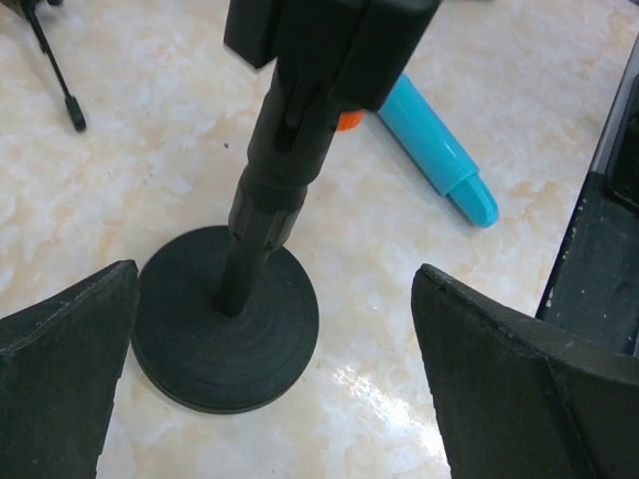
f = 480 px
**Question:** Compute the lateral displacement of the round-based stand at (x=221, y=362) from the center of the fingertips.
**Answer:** left: 2.6 cm

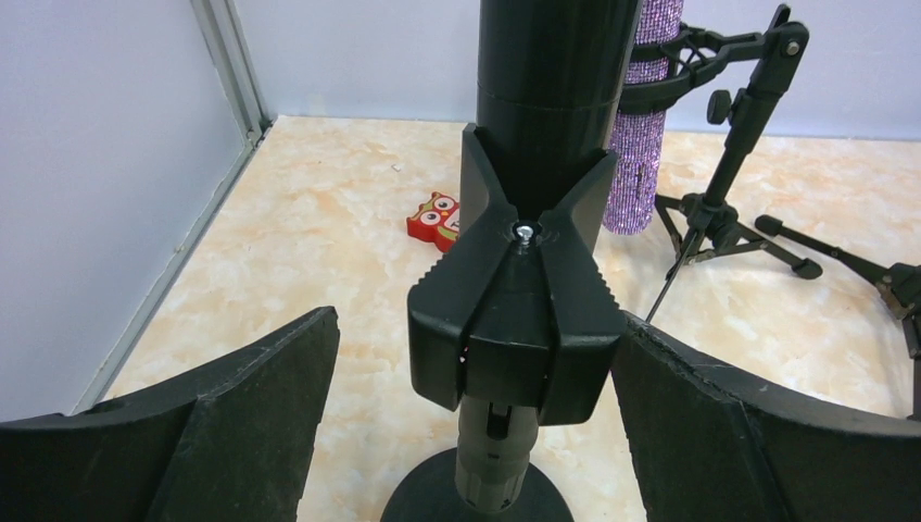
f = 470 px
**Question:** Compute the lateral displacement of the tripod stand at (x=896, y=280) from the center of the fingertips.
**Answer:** right: 32.9 cm

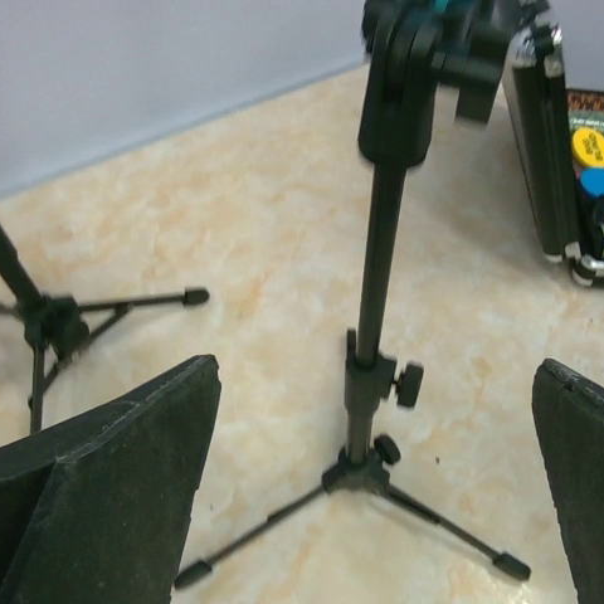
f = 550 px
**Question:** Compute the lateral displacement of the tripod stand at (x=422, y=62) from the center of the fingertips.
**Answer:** right: 1.3 cm

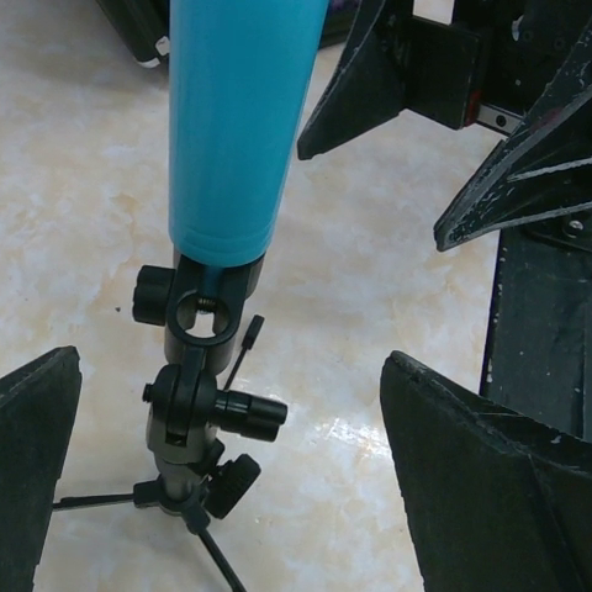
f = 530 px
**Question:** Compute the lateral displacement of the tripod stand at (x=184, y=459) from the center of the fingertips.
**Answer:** left: 1.2 cm

